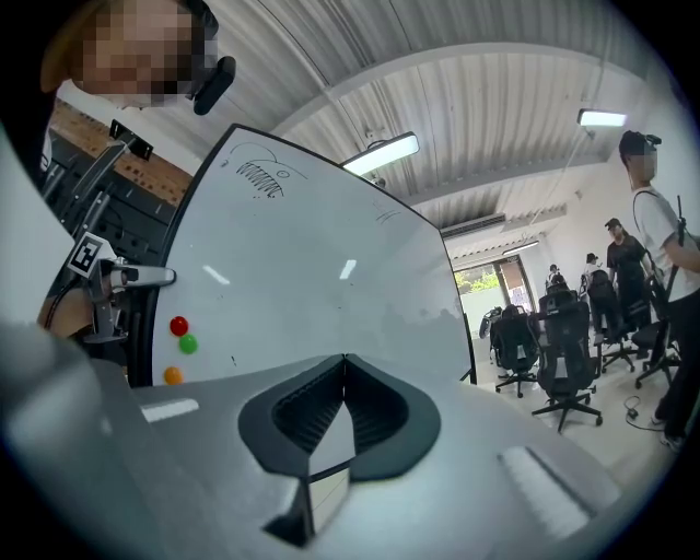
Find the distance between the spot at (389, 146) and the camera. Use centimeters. 101
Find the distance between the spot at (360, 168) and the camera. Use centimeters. 119
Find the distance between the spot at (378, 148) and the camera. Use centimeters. 103
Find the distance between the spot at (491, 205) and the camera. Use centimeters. 199
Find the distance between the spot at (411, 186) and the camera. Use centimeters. 181
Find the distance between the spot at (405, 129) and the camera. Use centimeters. 117
